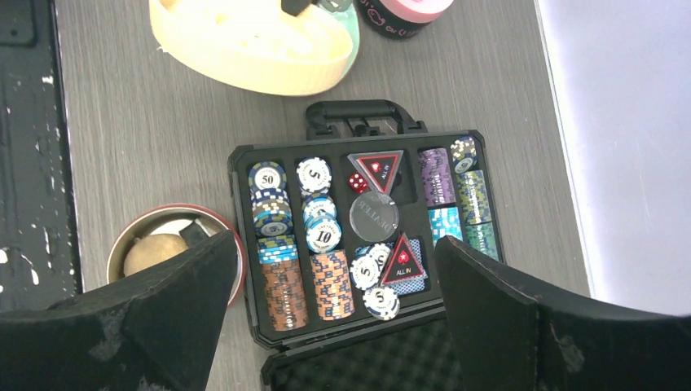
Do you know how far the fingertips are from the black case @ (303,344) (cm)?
25.8cm.
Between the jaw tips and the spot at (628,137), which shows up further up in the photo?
The spot at (628,137).
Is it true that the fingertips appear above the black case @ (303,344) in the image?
Yes.
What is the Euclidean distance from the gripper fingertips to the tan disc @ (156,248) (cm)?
24.8cm.
